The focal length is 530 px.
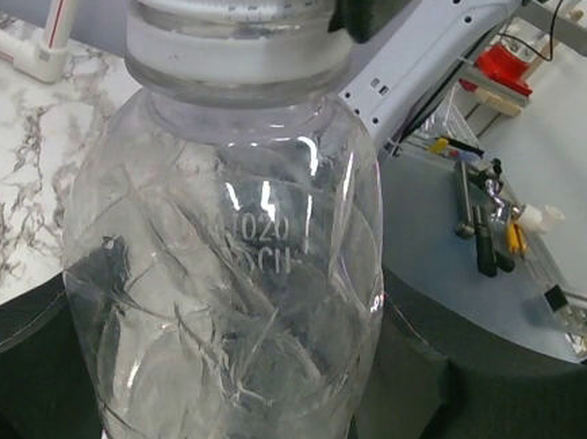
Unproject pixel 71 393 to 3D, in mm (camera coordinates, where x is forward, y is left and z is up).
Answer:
(104, 44, -34)

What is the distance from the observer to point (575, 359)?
750mm

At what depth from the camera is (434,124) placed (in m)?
0.998

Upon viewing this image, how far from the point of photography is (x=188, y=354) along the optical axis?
84 mm

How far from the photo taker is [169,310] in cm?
8.1

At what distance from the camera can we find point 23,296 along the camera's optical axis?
0.331 ft

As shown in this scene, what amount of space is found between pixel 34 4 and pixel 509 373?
2.433 feet

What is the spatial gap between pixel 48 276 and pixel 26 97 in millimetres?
226

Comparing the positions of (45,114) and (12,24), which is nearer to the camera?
(45,114)

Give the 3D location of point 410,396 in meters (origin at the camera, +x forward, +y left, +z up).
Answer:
(0.083, -0.018, -0.027)

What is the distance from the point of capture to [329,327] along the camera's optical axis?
8.8 centimetres

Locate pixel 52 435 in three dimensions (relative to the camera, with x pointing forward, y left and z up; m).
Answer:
(0.094, 0.043, -0.039)

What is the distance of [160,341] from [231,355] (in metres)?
0.012

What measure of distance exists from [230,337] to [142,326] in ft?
0.047

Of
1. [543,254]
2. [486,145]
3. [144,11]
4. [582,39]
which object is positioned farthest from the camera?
[486,145]

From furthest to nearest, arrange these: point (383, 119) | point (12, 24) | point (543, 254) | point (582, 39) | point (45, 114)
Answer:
point (543, 254) > point (582, 39) > point (12, 24) > point (45, 114) > point (383, 119)

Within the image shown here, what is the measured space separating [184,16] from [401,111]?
1.359 ft

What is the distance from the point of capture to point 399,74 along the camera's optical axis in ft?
1.478

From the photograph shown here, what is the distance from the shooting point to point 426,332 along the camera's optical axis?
0.087 m

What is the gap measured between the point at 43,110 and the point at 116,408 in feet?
1.723

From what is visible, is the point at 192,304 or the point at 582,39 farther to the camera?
the point at 582,39

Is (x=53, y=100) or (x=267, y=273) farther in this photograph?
(x=53, y=100)

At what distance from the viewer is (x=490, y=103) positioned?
303.2cm
